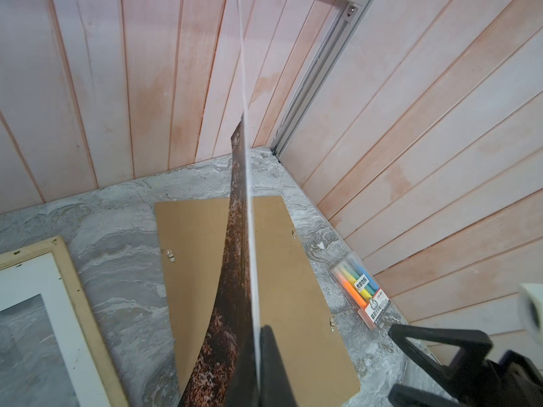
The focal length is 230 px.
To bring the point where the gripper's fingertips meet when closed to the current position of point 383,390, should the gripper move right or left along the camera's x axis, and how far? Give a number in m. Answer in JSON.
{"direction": "right", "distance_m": 0.216}

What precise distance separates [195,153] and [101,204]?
8.36 inches

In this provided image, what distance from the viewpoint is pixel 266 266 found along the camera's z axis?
463mm

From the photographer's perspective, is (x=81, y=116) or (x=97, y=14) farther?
(x=81, y=116)

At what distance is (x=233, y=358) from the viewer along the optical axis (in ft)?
0.385

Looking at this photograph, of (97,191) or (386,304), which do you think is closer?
(97,191)

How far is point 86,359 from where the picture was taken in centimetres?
27.6

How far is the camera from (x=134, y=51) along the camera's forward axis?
30.1 centimetres

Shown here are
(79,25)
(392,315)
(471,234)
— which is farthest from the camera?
(392,315)

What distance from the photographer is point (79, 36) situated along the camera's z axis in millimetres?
253

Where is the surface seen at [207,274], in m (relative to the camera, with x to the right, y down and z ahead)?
(-0.116, 0.119, 0.402)

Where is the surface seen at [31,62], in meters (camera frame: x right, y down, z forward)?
(-0.265, -0.145, 0.240)

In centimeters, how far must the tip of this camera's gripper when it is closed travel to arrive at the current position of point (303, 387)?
36.6

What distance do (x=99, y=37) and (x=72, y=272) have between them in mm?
293

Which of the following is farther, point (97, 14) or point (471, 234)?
point (471, 234)

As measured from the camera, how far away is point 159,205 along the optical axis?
431mm

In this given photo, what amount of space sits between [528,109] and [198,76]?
0.535 m

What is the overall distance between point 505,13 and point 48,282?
76.6 centimetres

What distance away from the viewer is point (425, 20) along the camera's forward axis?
17.17 inches

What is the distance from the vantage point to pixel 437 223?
521 mm

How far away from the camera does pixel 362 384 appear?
0.423 meters

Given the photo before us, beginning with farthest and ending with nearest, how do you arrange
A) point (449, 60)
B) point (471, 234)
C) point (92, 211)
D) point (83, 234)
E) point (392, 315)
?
point (392, 315) > point (471, 234) > point (449, 60) > point (92, 211) > point (83, 234)

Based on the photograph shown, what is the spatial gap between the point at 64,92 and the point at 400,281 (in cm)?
75.9

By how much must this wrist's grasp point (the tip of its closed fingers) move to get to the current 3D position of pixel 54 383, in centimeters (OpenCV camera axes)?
(-25.6, 14.9, 16.1)

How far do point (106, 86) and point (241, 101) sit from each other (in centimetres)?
26.1

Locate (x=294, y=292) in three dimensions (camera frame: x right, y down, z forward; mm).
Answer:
(45, 169, 460)

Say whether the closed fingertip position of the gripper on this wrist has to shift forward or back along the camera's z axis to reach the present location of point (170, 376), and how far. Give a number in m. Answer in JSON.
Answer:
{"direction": "forward", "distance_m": 0.213}
